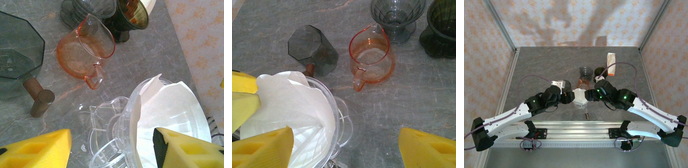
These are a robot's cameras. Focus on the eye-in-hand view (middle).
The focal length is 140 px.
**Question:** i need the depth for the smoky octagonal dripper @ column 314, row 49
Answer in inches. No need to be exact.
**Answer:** Roughly 11 in.

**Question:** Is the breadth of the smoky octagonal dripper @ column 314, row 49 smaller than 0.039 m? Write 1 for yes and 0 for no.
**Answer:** 0

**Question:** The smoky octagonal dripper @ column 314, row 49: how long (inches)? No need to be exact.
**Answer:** Probably 5 in.

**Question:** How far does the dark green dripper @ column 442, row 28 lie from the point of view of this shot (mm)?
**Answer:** The dark green dripper @ column 442, row 28 sits about 286 mm away.

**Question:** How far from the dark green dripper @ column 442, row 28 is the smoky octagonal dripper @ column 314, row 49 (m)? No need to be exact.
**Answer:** The distance is about 0.27 m.

